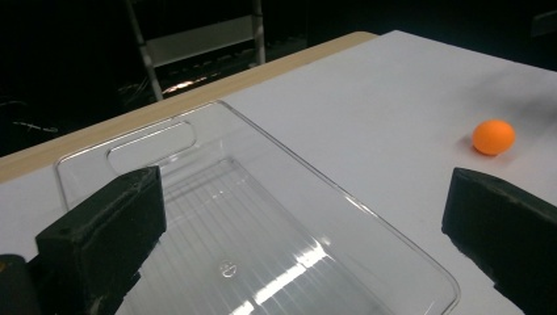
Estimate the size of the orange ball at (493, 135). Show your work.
True size ≈ 3.9 cm
Opposite edges: (493, 120), (493, 154)
Size in the image = 154 − 120 = 34 px
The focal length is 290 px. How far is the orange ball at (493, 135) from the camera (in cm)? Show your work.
Distance from the camera = focal length × true size ÷ size in the image = 290 × 3.9 ÷ 34 = 33.3 cm
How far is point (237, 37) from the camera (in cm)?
188.8
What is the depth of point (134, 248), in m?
0.069
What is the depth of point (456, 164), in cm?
33.0
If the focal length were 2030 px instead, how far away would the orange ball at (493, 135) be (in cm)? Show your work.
Distance from the camera = focal length × true size ÷ size in the image = 2030 × 3.9 ÷ 34 = 232.9 cm
